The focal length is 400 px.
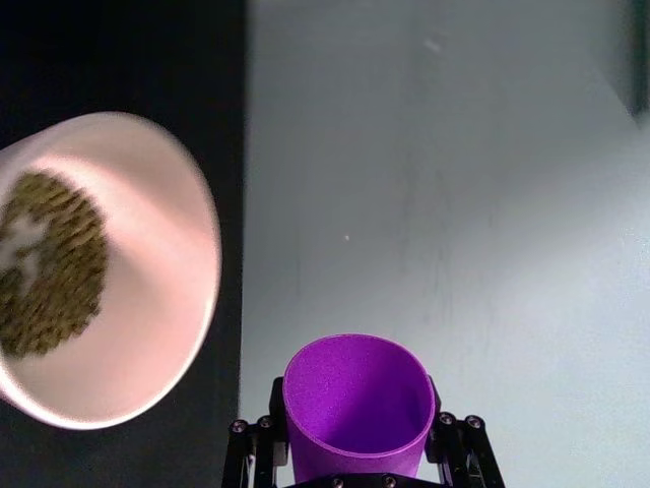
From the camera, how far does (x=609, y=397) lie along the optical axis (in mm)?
590

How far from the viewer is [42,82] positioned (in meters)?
0.21

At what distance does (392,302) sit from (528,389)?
0.25 m

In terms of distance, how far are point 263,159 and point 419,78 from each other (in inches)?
12.25

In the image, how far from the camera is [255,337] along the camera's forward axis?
0.75 metres

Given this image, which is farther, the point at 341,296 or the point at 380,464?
the point at 341,296

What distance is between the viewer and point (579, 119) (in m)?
0.61

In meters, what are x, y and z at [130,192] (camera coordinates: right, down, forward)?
(-0.108, -0.029, 0.221)

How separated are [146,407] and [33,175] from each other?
0.12 meters

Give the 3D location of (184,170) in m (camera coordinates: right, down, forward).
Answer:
(-0.074, -0.039, 0.210)

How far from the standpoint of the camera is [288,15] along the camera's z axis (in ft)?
2.44

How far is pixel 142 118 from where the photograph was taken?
0.28 m

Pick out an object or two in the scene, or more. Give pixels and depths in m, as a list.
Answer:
- small purple plastic cup [354, 402]: 0.165 m

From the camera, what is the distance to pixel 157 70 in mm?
296

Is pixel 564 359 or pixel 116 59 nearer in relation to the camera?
pixel 116 59

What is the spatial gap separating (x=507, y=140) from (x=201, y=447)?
603mm

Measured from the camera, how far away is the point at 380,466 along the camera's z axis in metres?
0.12

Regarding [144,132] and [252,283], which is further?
[252,283]
